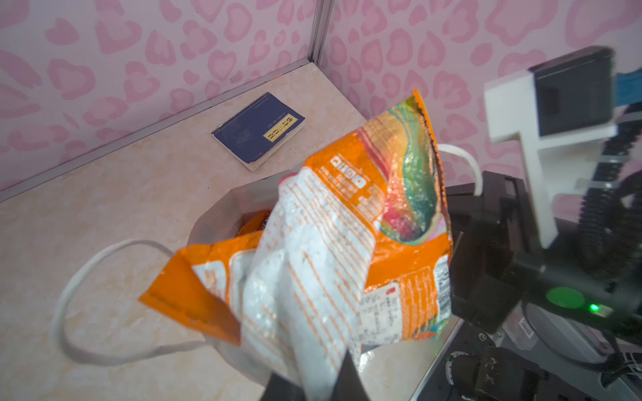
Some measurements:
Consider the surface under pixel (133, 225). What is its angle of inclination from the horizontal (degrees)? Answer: 0
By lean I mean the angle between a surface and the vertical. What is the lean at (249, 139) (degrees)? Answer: 85
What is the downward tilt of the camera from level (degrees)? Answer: 63
